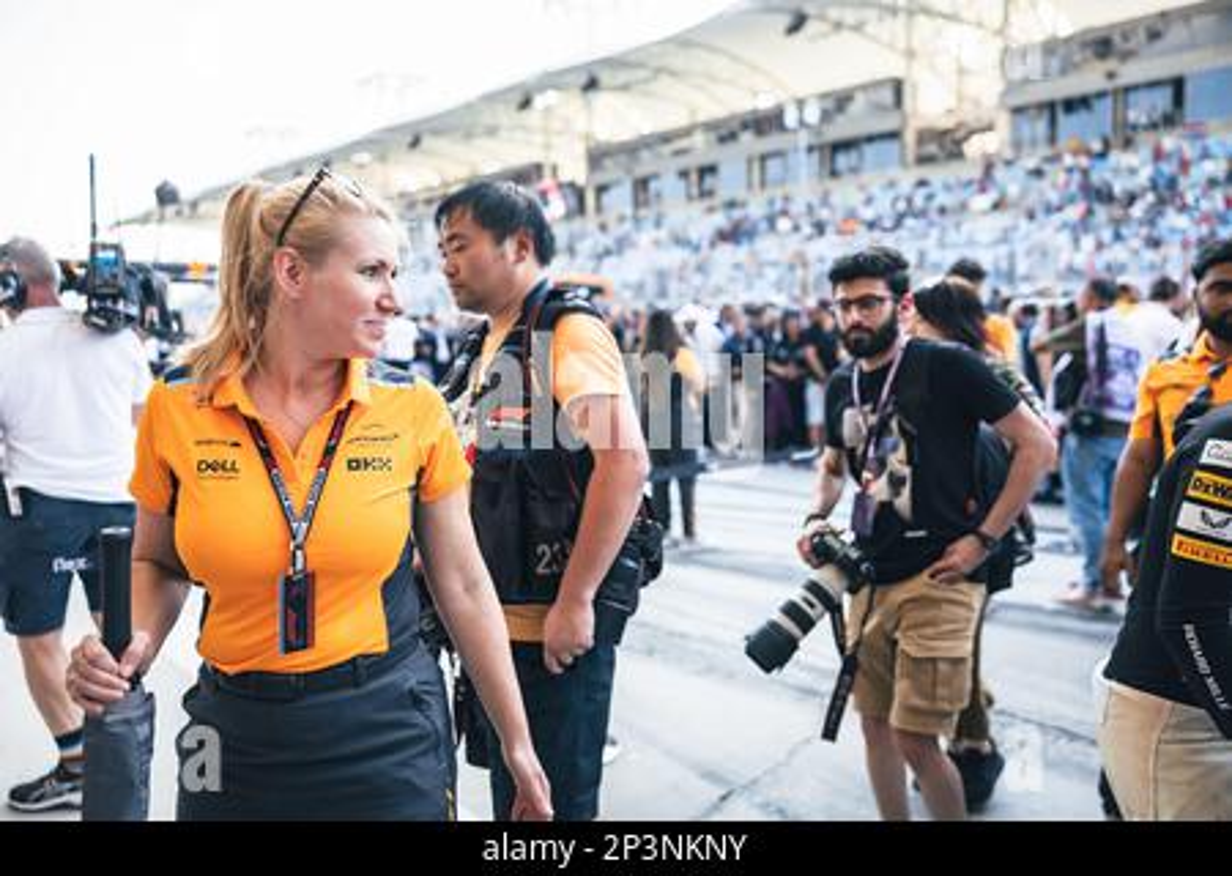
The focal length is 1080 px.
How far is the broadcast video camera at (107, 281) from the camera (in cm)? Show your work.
Edges: (110, 243), (110, 332)
Real span ≈ 25.9 cm
Apparent span = 332 − 243 = 89 px
Depth = focal length × real span / apparent span = 1080 × 25.9 / 89 = 314.3 cm
